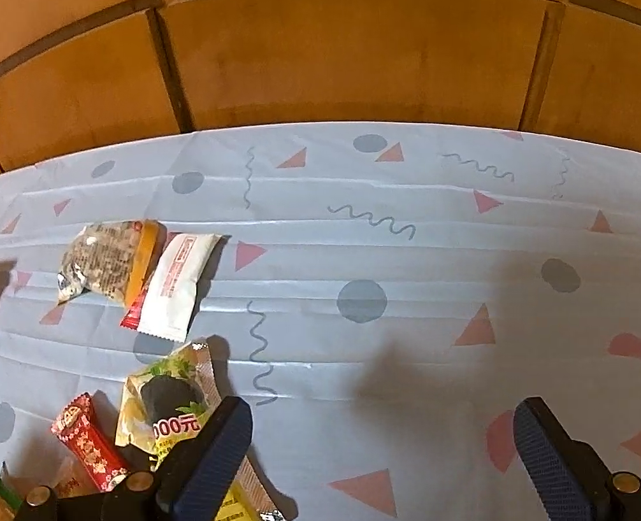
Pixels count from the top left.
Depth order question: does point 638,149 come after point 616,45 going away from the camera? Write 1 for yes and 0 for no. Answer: 1
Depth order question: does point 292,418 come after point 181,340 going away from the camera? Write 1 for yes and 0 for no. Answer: 0
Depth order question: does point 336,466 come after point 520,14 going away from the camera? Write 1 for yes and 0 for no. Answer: 0
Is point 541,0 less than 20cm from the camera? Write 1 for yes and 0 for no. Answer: 0
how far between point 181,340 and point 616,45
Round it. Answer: That's roughly 47cm.
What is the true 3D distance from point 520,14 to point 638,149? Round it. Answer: It's about 23cm.
